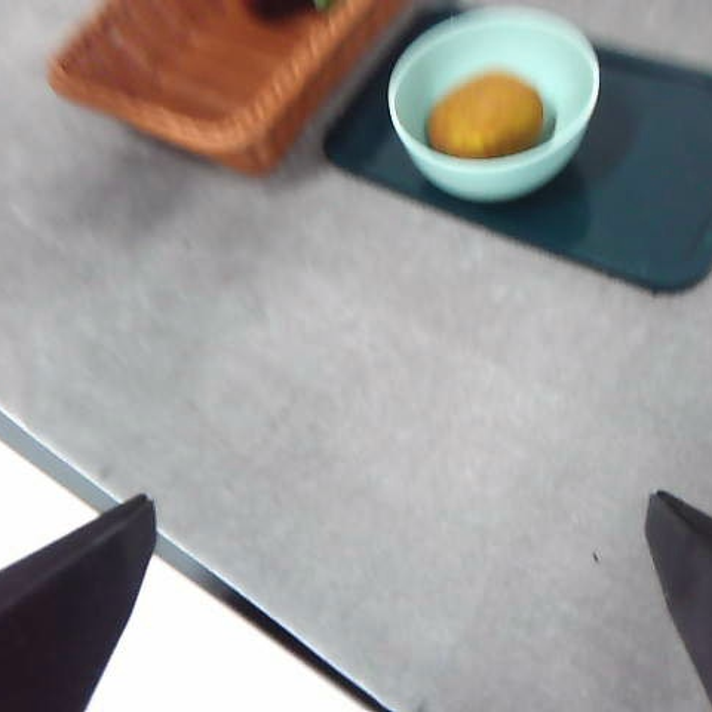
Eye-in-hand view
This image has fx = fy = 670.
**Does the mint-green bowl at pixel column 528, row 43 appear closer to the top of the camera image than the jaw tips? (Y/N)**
Y

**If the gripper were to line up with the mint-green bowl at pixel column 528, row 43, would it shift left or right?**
right

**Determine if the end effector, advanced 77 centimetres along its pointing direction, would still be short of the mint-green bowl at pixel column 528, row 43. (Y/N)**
N

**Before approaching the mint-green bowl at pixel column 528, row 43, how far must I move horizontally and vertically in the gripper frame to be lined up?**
right 7.9 centimetres; up 10.1 centimetres

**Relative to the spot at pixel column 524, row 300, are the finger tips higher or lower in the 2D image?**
lower

